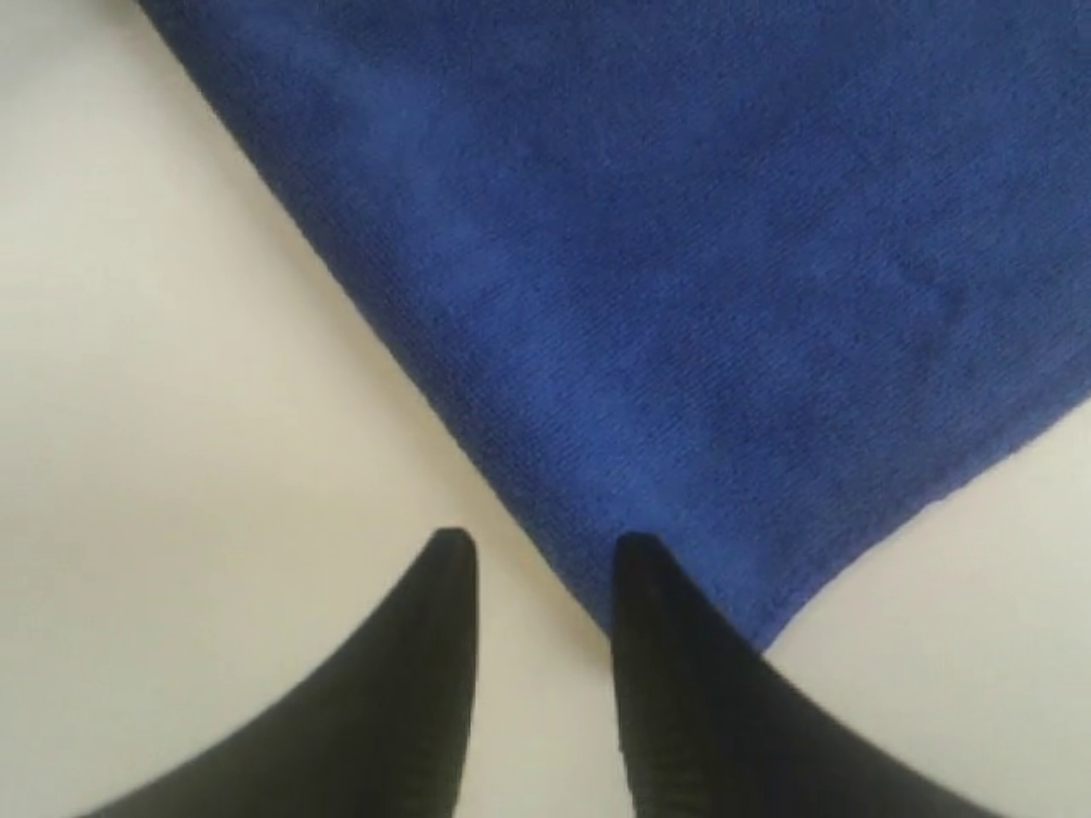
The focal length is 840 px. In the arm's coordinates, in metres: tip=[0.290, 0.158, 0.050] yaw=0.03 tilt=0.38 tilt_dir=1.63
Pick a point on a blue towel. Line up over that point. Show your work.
Blue towel: pixel (728, 271)
Spot straight below the gripper: (539, 550)
Error right in the picture ≈ 0.036 m
Error up in the picture ≈ 0.052 m
Picture right, in the arm's axes = (cos(yaw), sin(yaw)) = (cos(0.03), sin(0.03)) = (1.000, 0.030)
Picture up, in the arm's axes = (-sin(yaw), cos(yaw)) = (-0.030, 1.000)
Move = error right × picture right + error up × picture up = 0.036 × (1.000, 0.030) + 0.052 × (-0.030, 1.000) = (0.034, 0.053) m
Goal = tip + move = (0.290, 0.158) + (0.034, 0.053) = (0.324, 0.211) m
Distance to move = √(0.034² + 0.053²) = 0.063 m
Lined up before the move (within 0.02 m)? 0.063 ≥ 0.02, so no
